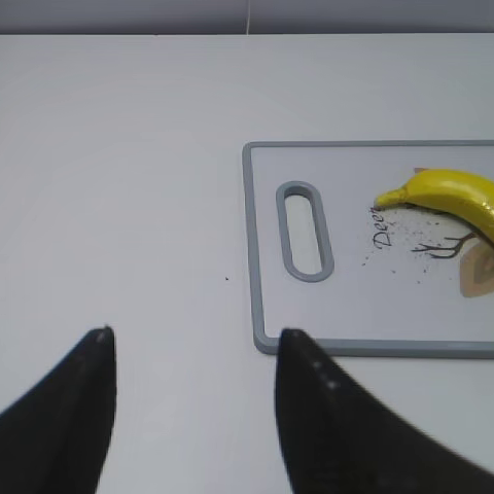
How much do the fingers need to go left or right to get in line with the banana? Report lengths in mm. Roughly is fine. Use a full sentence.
Measured sideways from the fingers, the position of the banana is 225 mm right.
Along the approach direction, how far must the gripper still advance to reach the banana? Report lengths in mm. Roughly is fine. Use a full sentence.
To be level with the banana, the gripper must still advance 298 mm.
